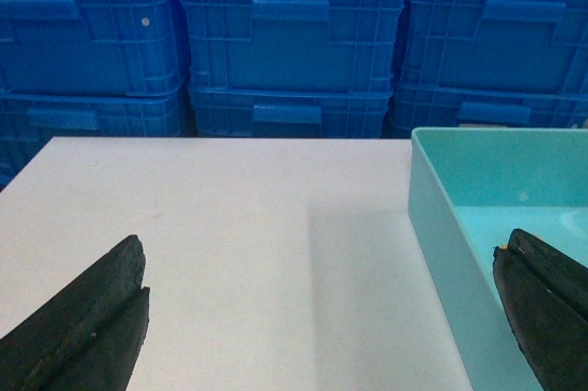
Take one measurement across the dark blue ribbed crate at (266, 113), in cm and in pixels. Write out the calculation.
Real span ≈ 29.3 cm
Opposite edges: (194, 111), (383, 117)
Span in the image = √((383 − 194)² + (117 − 111)²) = 189 px
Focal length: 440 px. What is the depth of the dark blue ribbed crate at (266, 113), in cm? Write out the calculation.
Distance = focal length × real span ÷ span in the image = 440 × 29.3 ÷ 189 = 68.2 cm
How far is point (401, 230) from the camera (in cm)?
46.5
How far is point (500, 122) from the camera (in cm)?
68.8
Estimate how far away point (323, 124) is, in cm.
67.6
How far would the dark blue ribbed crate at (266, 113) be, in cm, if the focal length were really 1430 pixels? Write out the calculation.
Distance = focal length × real span ÷ span in the image = 1430 × 29.3 ÷ 189 = 221.7 cm
